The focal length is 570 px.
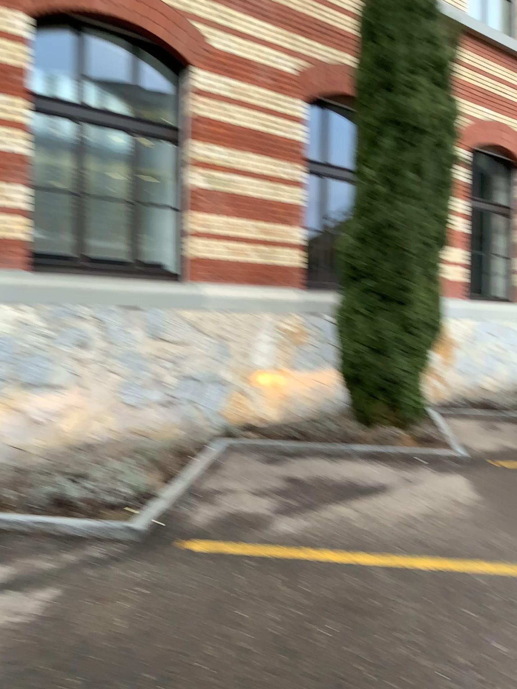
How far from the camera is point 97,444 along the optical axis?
16.0 ft

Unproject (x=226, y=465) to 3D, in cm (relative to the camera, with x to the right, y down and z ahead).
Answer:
(-26, 108, 480)

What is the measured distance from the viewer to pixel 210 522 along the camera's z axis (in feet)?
12.4

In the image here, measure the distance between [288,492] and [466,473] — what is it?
5.22 ft

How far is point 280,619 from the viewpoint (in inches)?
103

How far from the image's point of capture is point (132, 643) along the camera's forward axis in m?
2.36

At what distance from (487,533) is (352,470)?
1239 millimetres

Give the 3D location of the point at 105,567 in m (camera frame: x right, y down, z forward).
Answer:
(-0.84, 1.28, 3.16)

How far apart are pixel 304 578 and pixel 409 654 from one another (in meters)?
0.78

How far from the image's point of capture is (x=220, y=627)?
251 centimetres

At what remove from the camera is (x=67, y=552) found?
11.0 ft

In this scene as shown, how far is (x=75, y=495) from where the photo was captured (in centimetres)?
384

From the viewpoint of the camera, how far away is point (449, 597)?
2824mm

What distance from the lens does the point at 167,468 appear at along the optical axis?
4.57m

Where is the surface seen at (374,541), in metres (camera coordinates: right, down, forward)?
(0.71, 1.24, 3.48)
